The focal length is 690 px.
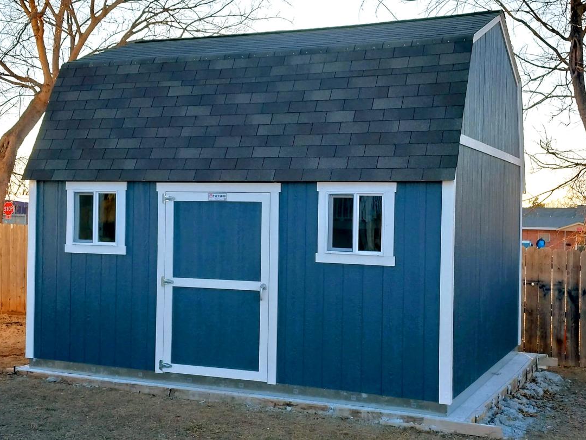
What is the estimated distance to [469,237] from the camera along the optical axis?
22.8 feet

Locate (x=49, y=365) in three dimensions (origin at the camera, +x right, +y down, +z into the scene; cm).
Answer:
(-274, 164, 781)

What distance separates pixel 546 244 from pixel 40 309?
44.5 metres

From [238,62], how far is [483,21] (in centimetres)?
278

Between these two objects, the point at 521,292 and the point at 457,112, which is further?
the point at 521,292

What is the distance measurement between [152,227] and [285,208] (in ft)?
4.97

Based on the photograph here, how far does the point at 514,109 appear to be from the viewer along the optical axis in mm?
8986

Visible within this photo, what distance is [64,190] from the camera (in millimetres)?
7679

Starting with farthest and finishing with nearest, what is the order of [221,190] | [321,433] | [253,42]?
[253,42] → [221,190] → [321,433]

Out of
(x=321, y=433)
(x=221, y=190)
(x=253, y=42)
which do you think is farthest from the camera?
(x=253, y=42)

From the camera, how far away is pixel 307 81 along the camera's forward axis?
7.15 metres

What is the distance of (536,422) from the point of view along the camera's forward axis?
6.80 metres

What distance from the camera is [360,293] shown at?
6.50 metres

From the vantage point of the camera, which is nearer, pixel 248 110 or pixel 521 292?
pixel 248 110

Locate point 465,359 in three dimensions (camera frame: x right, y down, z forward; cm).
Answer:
(173, 139, 685)

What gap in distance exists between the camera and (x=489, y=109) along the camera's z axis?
7.71 meters

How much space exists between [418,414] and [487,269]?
2178mm

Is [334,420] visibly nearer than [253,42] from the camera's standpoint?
Yes

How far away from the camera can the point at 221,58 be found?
25.3 feet

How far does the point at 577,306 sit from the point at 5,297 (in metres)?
10.4

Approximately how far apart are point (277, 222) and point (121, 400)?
236 cm

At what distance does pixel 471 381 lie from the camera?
7.08m

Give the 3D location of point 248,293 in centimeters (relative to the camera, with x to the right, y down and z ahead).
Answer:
(-45, 74, 696)
